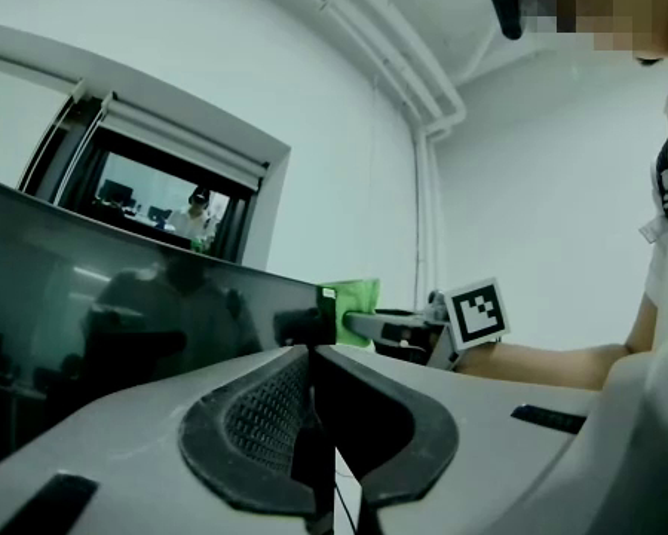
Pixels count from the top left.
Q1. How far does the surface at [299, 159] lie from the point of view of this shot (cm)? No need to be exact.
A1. 82 centimetres

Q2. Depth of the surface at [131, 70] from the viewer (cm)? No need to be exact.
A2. 36 centimetres

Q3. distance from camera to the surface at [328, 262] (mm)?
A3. 895 millimetres

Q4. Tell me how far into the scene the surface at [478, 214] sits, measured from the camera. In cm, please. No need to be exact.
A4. 145 centimetres

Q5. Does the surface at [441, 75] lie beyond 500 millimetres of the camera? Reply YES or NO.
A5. YES

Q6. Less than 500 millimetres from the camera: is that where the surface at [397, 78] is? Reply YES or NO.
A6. NO

